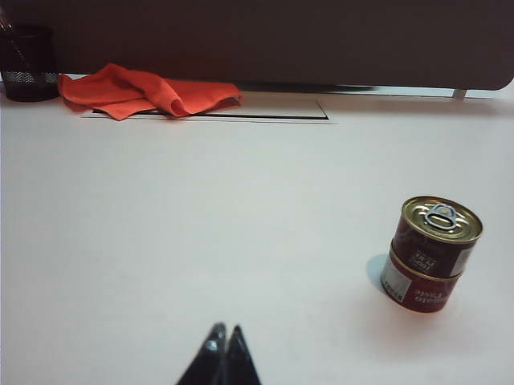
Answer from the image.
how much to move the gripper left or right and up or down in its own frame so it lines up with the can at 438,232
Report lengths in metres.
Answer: right 0.126, down 0.064
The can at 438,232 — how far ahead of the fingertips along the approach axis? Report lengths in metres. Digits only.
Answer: 0.141
